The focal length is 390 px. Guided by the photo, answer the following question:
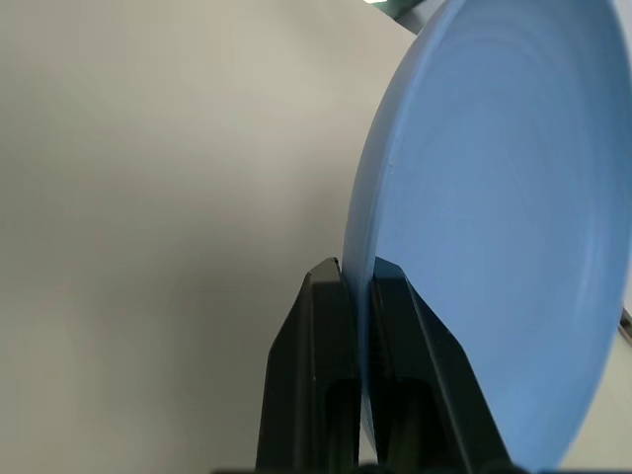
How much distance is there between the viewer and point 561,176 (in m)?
0.179

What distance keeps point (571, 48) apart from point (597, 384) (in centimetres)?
15.6

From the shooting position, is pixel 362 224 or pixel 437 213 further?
pixel 437 213

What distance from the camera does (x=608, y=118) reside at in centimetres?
17.6

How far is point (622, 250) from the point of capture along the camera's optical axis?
197 millimetres

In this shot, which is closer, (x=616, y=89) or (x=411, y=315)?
(x=411, y=315)

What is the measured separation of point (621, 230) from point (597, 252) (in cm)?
1.5

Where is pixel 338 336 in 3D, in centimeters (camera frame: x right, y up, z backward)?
(0.5, -1.7, -6.7)

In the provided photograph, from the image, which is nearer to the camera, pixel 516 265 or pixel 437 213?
pixel 437 213

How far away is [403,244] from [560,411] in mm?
129

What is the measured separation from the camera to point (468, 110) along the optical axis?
0.431 ft

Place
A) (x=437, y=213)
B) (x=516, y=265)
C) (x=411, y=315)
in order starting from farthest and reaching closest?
(x=516, y=265) → (x=437, y=213) → (x=411, y=315)

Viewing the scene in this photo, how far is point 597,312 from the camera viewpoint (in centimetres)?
19.7

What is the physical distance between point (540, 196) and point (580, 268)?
5.5 centimetres

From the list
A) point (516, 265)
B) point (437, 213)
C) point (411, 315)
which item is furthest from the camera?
point (516, 265)

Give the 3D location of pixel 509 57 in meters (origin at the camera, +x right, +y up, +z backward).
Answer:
(0.070, 0.064, -0.136)

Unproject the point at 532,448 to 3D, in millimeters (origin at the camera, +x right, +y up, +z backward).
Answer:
(94, -89, -164)

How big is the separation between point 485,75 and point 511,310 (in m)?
0.102

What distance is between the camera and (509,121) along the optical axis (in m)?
0.148

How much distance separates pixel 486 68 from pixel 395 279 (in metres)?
0.095

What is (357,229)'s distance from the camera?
80mm

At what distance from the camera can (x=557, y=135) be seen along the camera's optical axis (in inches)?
6.68

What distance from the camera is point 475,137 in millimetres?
137
